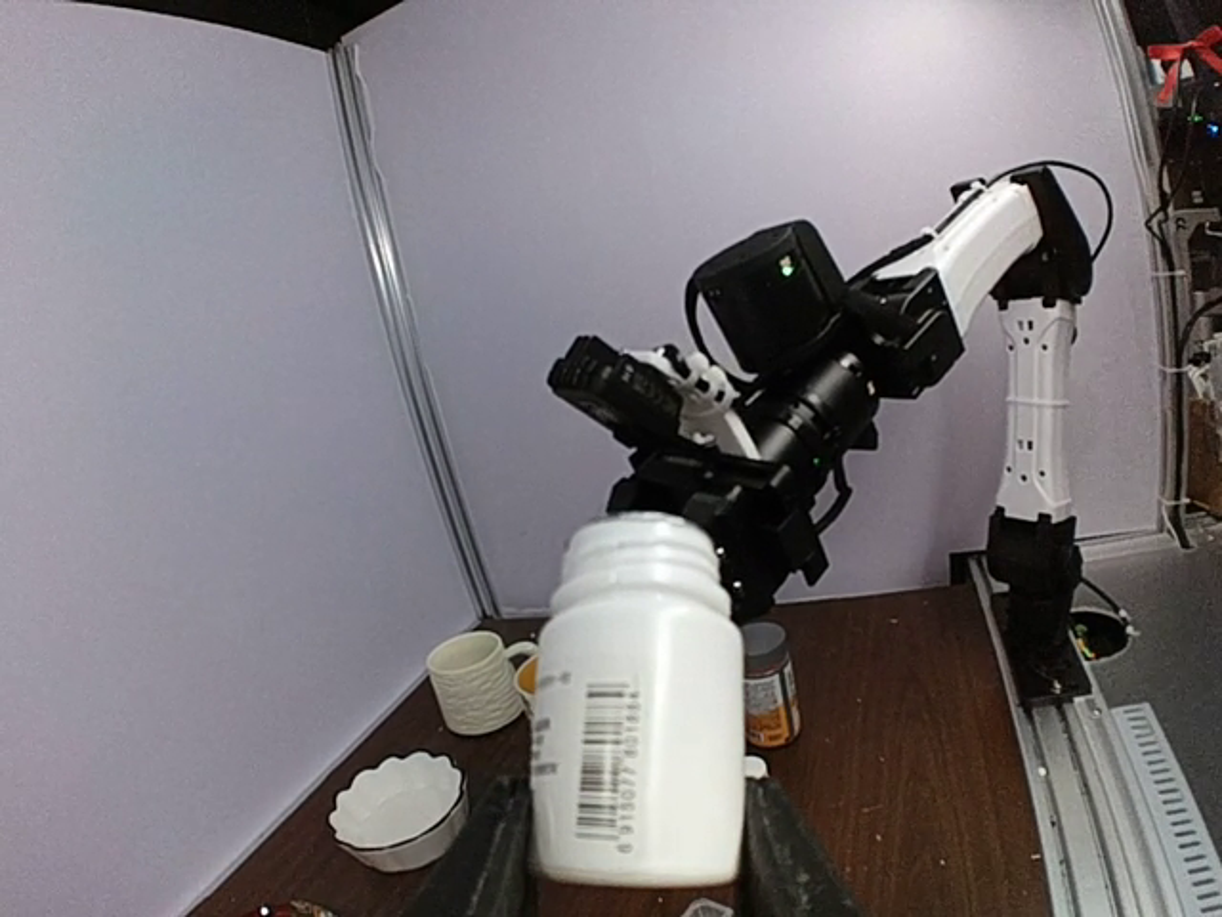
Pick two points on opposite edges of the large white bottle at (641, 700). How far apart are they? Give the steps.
Actual size ~ 2.9 cm
Endpoints: (535, 700), (741, 700)
Apparent size = 741 - 535 = 206 px
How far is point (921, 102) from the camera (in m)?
0.603
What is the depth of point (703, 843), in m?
0.072
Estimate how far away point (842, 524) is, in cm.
79.9
